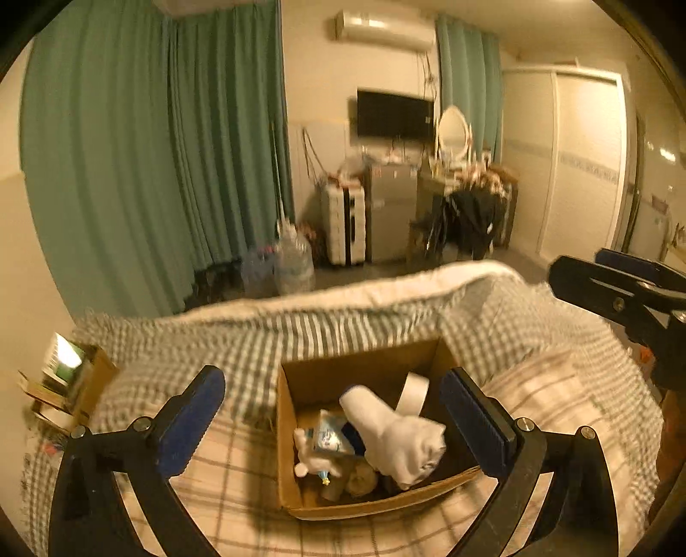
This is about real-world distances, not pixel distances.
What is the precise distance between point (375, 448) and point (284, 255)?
151.4 centimetres

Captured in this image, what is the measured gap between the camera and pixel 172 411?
71 millimetres

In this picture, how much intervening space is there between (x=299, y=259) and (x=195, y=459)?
1513 millimetres

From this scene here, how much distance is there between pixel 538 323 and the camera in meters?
0.379

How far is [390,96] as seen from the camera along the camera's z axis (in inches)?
67.57

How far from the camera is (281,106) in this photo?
167.4cm

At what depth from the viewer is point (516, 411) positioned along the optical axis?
281mm

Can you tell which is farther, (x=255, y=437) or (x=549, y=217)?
(x=549, y=217)

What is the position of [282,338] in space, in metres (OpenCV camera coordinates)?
(-0.090, 0.082, 0.464)

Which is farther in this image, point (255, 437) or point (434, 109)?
point (434, 109)

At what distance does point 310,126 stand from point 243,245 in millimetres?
1186

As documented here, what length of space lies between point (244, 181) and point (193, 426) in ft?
7.220

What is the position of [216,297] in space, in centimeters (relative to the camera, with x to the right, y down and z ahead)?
(-84.3, 2.8, 178.6)

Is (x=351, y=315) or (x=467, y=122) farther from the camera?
(x=467, y=122)

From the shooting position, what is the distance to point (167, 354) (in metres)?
0.383

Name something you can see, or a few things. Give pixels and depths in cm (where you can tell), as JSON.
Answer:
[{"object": "green book", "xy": [64, 369]}, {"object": "rolled white sock", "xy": [395, 433], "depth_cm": 23.1}, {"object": "open cardboard box", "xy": [300, 377], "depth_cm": 33.5}, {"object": "suitcase", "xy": [345, 223], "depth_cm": 187.6}, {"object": "bed cover", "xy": [352, 326], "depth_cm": 51.4}, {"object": "white tape roll", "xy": [414, 392], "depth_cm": 29.9}]

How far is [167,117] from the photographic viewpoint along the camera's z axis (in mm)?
1421

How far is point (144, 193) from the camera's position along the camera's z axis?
3.818 feet
